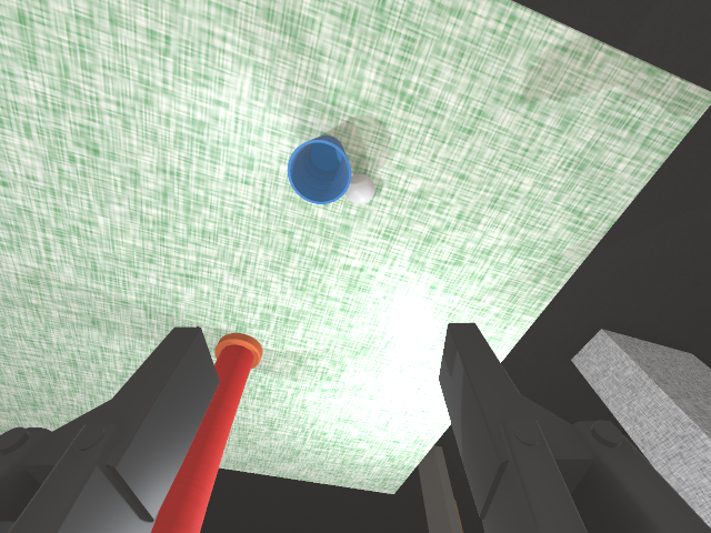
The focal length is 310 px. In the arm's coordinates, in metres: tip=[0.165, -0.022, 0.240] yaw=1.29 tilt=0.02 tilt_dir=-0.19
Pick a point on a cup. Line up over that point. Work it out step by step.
Cup: pixel (320, 170)
Where the gripper would land: (346, 157)
Offset right in the image ≈ -0.039 m
Offset up in the image ≈ -0.037 m
Image right, in the arm's axes = (cos(yaw), sin(yaw)) = (cos(1.29), sin(1.29)) = (0.277, 0.961)
Image up, in the arm's axes = (-sin(yaw), cos(yaw)) = (-0.961, 0.277)
Move = offset right · image right + offset up · image up = -0.039 · (0.277, 0.961) + (-0.037) · (-0.961, 0.277) = (0.025, -0.048) m
Goal = tip + move = (0.165, -0.022) + (0.025, -0.048) = (0.190, -0.070) m
Distance to move = √(0.025² + (-0.048)²) = 0.054 m
Lined up before moving (within 0.02 m)? 0.054 ≥ 0.02, so no
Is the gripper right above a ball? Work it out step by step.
Ball: pixel (360, 189)
Where the gripper would land: (346, 157)
Offset right in the image ≈ 0.017 m
Offset up in the image ≈ -0.055 m
Image right, in the arm's axes = (cos(yaw), sin(yaw)) = (cos(1.29), sin(1.29)) = (0.277, 0.961)
Image up, in the arm's axes = (-sin(yaw), cos(yaw)) = (-0.961, 0.277)
Move = offset right · image right + offset up · image up = 0.017 · (0.277, 0.961) + (-0.055) · (-0.961, 0.277) = (0.058, 0.001) m
Goal = tip + move = (0.165, -0.022) + (0.058, 0.001) = (0.223, -0.021) m
Distance to move = √(0.058² + 0.001²) = 0.058 m
Lined up (within 0.02 m)? 0.058 ≥ 0.02, so no
